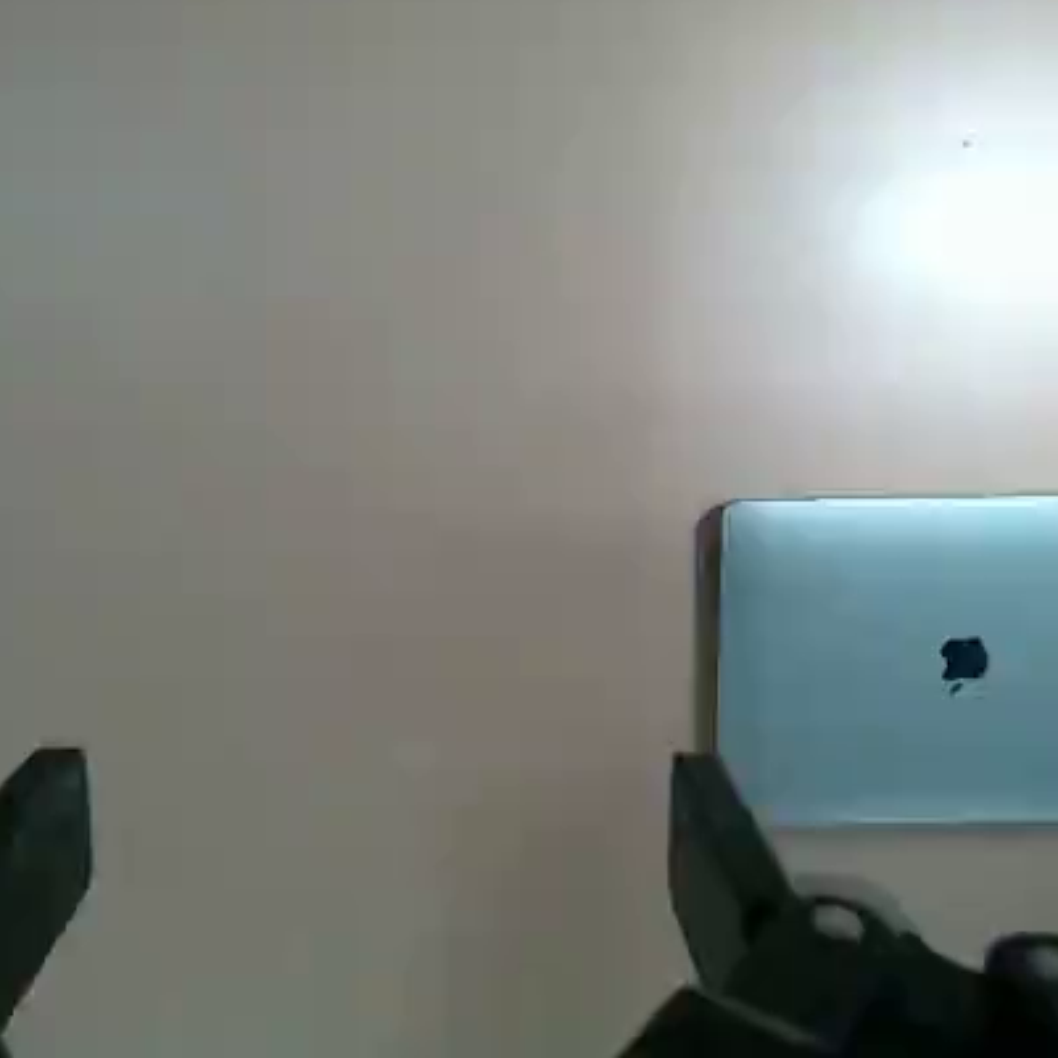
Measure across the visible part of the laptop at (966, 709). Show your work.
Actual span ≈ 20.7 cm
Opposite edges: (965, 501), (968, 823)
Span in pixels = sqrt((968 - 965)^2 + (823 - 501)^2) = 322 px
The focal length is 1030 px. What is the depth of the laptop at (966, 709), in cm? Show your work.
Depth = focal length * actual span / span in pixels = 1030 * 20.7 / 322 = 66.2 cm
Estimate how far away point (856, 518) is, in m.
0.616
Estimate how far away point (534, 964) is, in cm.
66.8
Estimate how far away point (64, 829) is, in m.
0.139
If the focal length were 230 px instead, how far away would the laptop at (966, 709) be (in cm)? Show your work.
Depth = focal length * actual span / span in pixels = 230 * 20.7 / 322 = 14.8 cm
